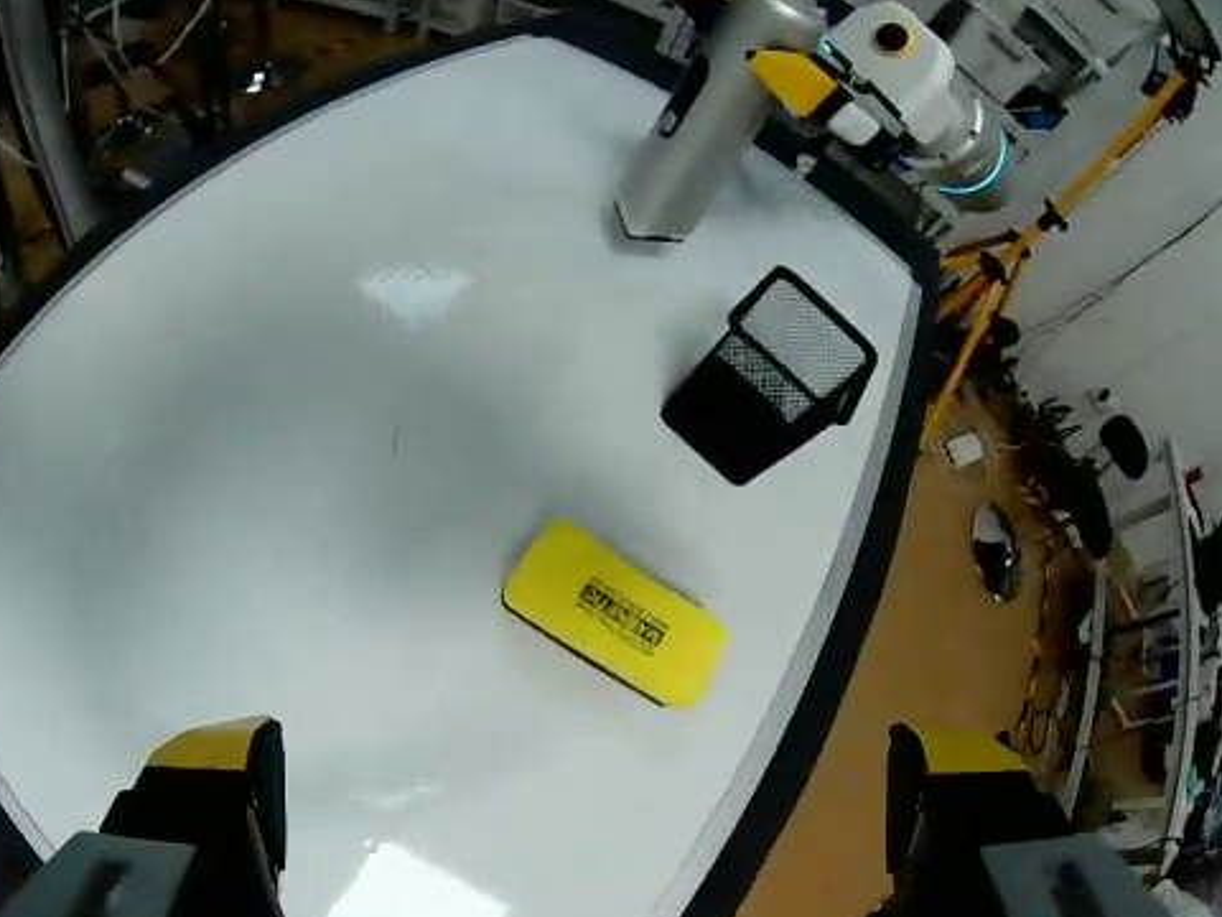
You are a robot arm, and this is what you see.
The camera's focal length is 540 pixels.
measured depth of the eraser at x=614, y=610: 25.3 cm
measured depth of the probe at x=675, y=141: 25.0 cm
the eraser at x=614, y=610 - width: 5.1 cm
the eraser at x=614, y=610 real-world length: 11.1 cm
